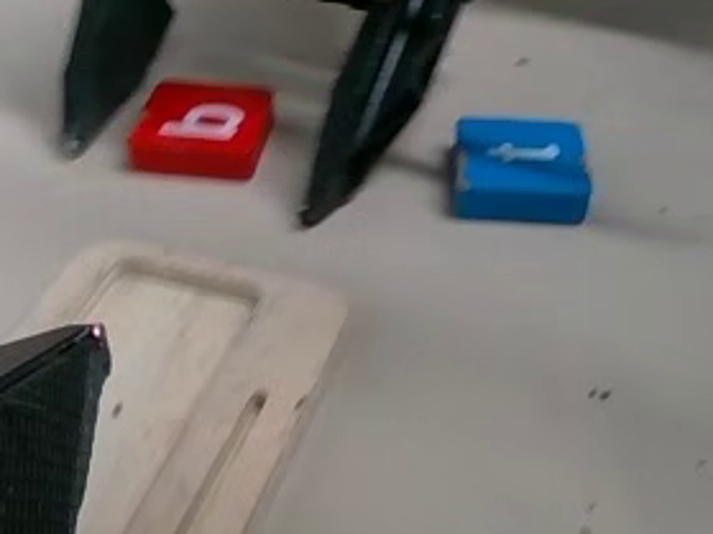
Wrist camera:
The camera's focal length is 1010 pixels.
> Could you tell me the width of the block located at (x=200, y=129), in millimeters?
32 mm
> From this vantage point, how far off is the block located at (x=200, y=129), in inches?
9.7 in
